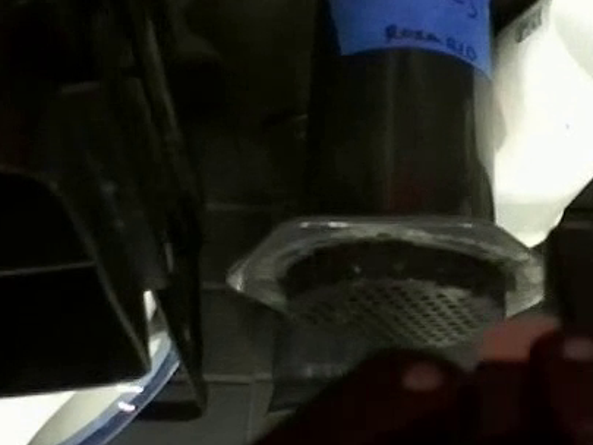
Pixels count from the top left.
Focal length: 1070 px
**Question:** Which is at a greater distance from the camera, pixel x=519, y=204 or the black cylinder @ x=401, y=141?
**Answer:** pixel x=519, y=204

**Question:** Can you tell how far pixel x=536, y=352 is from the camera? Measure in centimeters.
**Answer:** 12.4 cm

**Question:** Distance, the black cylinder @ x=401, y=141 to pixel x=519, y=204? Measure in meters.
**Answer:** 0.091 m

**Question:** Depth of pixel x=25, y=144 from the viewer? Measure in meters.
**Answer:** 0.203 m

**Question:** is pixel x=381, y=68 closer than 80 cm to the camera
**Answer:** yes

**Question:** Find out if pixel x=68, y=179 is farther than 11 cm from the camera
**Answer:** yes

